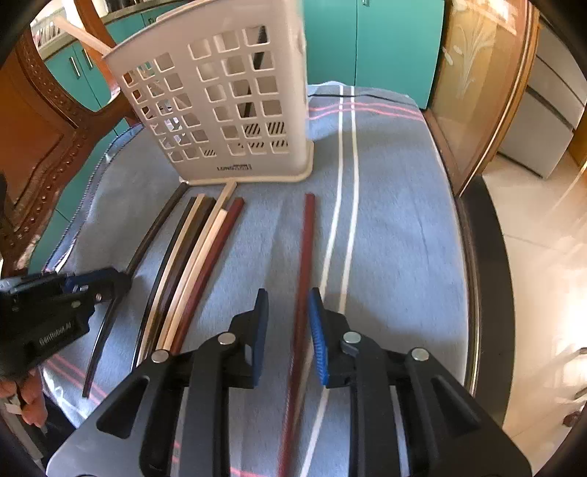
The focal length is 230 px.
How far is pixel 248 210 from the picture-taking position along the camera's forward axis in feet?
0.588

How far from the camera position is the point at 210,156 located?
0.582 feet

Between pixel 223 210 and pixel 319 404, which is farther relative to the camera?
pixel 223 210

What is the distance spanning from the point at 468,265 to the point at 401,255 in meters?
0.660

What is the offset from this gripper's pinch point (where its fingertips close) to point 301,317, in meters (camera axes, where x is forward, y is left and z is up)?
(0.001, -0.005, -0.011)

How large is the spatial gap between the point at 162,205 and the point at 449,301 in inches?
9.90

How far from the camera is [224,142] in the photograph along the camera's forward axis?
0.530 ft

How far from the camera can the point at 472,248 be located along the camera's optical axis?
57.4 centimetres

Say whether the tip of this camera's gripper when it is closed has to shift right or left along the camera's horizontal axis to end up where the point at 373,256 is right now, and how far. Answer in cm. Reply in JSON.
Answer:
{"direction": "right", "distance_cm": 5.3}

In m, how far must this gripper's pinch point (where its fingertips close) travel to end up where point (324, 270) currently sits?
0.031

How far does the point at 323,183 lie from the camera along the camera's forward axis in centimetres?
18.1

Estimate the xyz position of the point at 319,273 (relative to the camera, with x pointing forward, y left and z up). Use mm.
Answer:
(145, -19, -22)

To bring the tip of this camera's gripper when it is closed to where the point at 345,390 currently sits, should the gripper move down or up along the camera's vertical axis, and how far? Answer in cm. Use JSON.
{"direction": "down", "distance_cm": 5.0}

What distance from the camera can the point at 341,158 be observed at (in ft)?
0.622

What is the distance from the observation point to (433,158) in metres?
0.170

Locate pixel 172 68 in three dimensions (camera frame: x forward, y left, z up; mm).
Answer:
(99, 77, 110)

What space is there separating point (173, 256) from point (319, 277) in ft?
0.375

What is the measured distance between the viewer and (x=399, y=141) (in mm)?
185

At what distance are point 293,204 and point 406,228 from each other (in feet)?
0.287

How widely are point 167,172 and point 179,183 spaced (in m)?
0.029

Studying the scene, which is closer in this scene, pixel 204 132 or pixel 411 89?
pixel 204 132

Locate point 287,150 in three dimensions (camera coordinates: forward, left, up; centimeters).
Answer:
(16.5, 0.3, 6.9)

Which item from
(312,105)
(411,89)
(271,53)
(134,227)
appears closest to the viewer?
(271,53)

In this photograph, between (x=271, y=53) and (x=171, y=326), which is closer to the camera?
(x=271, y=53)

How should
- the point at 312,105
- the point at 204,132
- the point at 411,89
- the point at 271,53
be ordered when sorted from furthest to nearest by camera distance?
the point at 411,89, the point at 312,105, the point at 204,132, the point at 271,53

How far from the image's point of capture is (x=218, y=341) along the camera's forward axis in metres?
0.076

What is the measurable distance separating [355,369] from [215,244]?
5.16 inches
